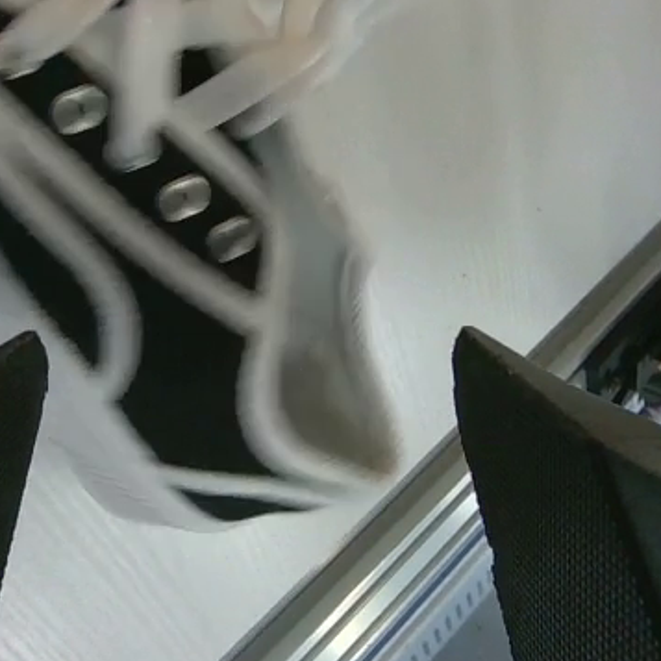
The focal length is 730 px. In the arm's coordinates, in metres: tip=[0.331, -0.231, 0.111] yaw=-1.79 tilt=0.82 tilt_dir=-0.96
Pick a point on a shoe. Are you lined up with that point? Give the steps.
Shoe: at (32, 130)
Where the gripper would land if lowered straight down: (171, 304)
Offset right in the image ≈ -0.026 m
Offset up in the image ≈ 0.042 m
Image right, in the arm's axes = (cos(yaw), sin(yaw)) = (cos(-1.79), sin(-1.79)) = (-0.217, -0.976)
Image up, in the arm's axes = (-sin(yaw), cos(yaw)) = (0.976, -0.217)
Move = offset right × image right + offset up × image up = -0.026 × (-0.217, -0.976) + 0.042 × (0.976, -0.217) = (0.047, 0.016) m
Target = tip + move = (0.331, -0.231) + (0.047, 0.016) = (0.378, -0.215) m
Distance to move = √(0.047² + 0.016²) = 0.050 m
Lined up (within 0.02 m)? 0.050 ≥ 0.02, so no
